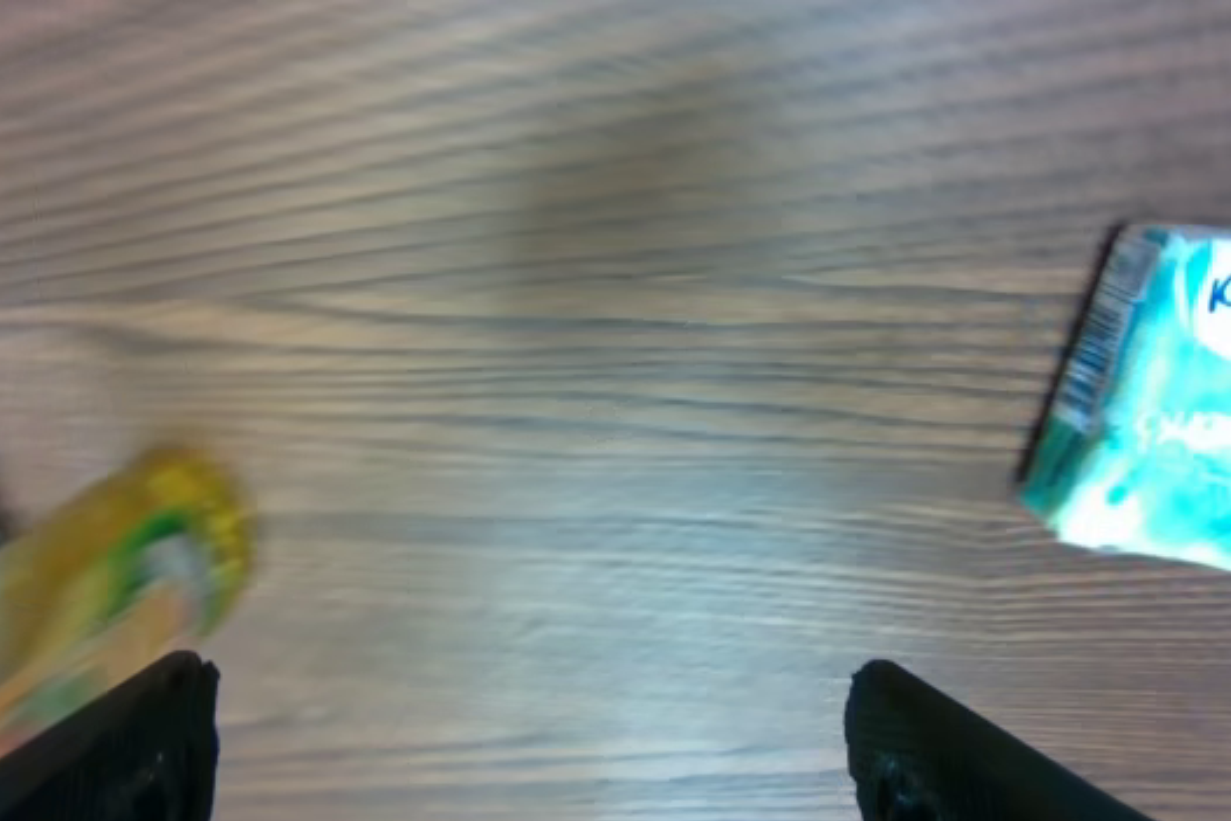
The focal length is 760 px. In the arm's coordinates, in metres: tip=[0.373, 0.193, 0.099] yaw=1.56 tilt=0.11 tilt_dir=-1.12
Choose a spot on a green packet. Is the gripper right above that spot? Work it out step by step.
Green packet: at (1168, 457)
Where the gripper would land: (596, 360)
Offset right in the picture ≈ 0.122 m
Offset up in the picture ≈ -0.005 m
Picture right, in the arm's axes = (cos(yaw), sin(yaw)) = (cos(1.56), sin(1.56)) = (0.011, 1.000)
Picture up, in the arm's axes = (-sin(yaw), cos(yaw)) = (-1.000, 0.011)
Move = offset right · picture right + offset up · picture up = 0.122 · (0.011, 1.000) + (-0.005) · (-1.000, 0.011) = (0.006, 0.122) m
New position = tip + move = (0.373, 0.193) + (0.006, 0.122) = (0.379, 0.315) m
Length of the move = √(0.006² + 0.122²) = 0.122 m
Lined up (within 0.02 m)? 0.122 ≥ 0.02, so no
